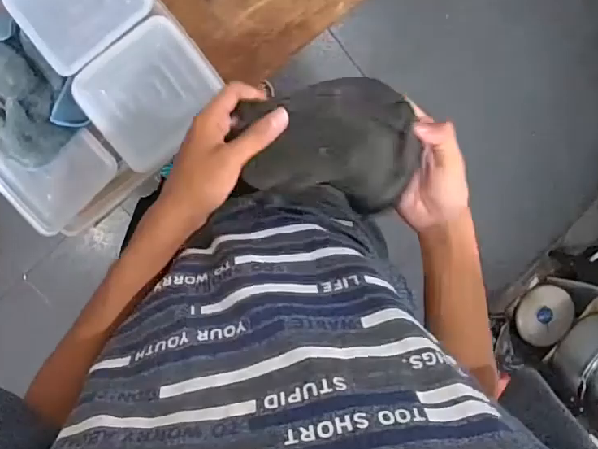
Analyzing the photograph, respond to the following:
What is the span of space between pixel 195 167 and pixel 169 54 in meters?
0.21

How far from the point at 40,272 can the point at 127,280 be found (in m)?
1.18

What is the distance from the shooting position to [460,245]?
451 mm

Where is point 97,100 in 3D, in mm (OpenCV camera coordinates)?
(-229, -143, 529)

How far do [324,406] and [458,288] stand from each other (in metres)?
0.25

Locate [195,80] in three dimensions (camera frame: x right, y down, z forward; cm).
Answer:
(-11.6, -16.4, 54.6)

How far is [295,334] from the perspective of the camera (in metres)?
0.31

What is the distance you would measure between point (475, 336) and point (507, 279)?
1464 millimetres

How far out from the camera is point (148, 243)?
0.39m

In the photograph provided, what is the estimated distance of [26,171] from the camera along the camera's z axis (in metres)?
0.54

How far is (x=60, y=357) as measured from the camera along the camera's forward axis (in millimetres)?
382

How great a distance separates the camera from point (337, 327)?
1.039 feet

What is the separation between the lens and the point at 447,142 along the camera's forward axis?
41.6 cm

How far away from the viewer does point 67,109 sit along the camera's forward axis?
0.57 m

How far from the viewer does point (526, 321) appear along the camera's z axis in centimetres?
170.4

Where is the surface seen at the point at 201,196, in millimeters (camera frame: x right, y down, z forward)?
(-78, -23, 397)
